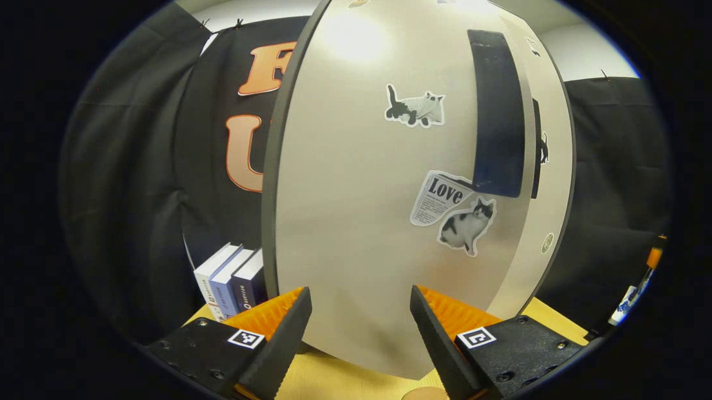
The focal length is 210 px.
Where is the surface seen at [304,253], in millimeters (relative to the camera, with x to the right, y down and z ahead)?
(-62, 72, 233)

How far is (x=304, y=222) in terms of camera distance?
0.744 feet

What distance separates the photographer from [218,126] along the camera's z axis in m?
0.665

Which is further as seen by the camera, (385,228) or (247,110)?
(247,110)

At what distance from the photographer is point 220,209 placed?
28.68 inches

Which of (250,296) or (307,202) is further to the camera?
(250,296)

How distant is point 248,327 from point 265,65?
3.167 feet

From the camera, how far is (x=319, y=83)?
0.200 m

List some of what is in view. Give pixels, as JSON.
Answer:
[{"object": "dark handle", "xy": [496, 111]}]

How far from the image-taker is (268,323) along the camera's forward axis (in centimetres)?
8.9

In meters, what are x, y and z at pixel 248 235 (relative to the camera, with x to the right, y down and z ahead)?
(-0.444, 0.171, 0.756)

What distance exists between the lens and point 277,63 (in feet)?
2.071

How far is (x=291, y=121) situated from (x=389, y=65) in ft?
0.441

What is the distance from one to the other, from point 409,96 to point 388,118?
3.7 cm

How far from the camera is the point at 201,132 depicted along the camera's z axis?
0.635 meters

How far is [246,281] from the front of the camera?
266 mm

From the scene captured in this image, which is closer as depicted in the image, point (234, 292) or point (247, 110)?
point (234, 292)

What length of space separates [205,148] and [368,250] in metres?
0.835
